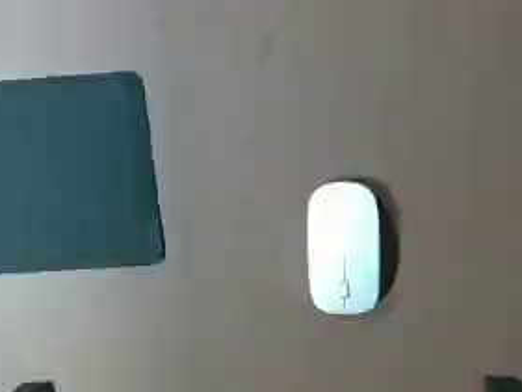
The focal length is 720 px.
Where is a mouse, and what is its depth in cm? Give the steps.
Position in the image: (346, 242)
Opposite edges: (344, 181), (344, 314)
Apparent span = 314 - 181 = 133 px
Real span ~ 11.2 cm
Distance = focal length * real span / apparent span = 720 * 11.2 / 133 = 60.6 cm
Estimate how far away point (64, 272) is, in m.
0.610
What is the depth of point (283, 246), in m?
0.598
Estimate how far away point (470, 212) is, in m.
0.586
